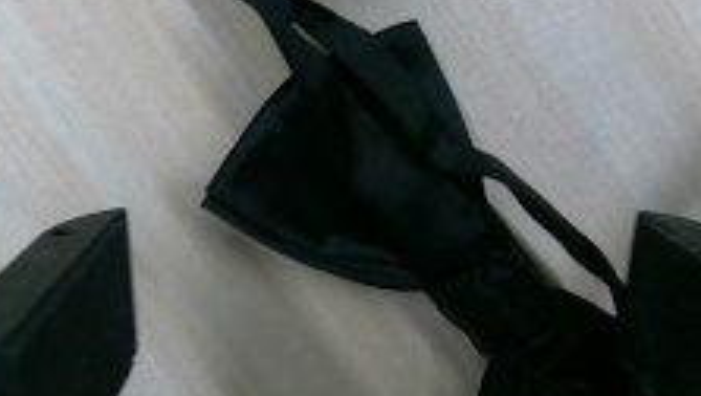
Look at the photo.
**Camera-to-surface at (337, 388) range?**
12.7 centimeters

**Tell me how far into the scene the surface at (664, 23) sits, measured from the camera.**
13.2 centimeters

**What distance separates the surface at (337, 388) from the surface at (337, 161)?**
4.4 centimeters

